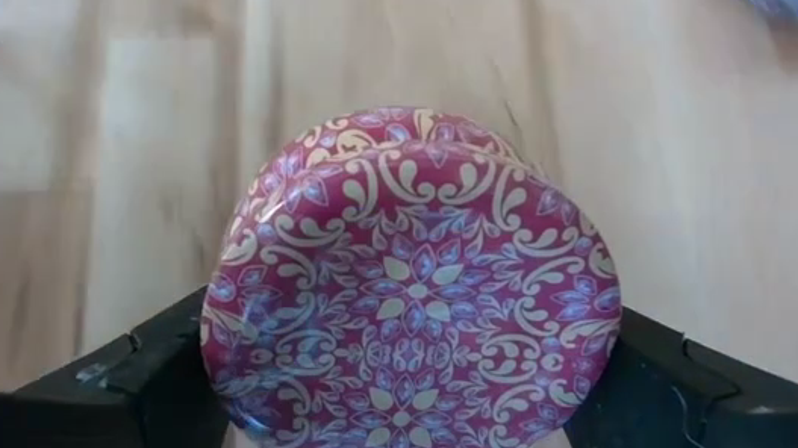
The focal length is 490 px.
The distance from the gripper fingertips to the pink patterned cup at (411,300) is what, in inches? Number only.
1.7
